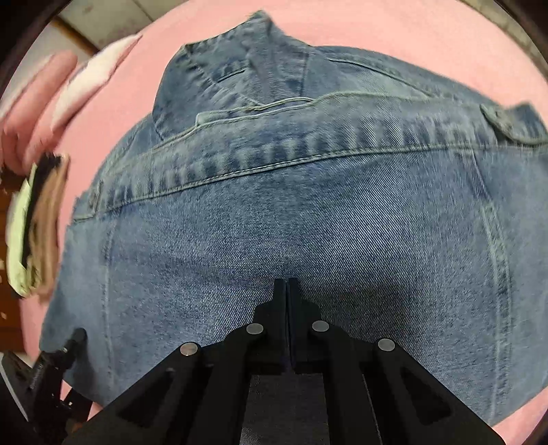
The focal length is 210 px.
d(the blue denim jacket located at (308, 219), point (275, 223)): 0.021 m.
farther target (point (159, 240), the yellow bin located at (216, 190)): Not in view.
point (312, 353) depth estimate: 0.068 m.
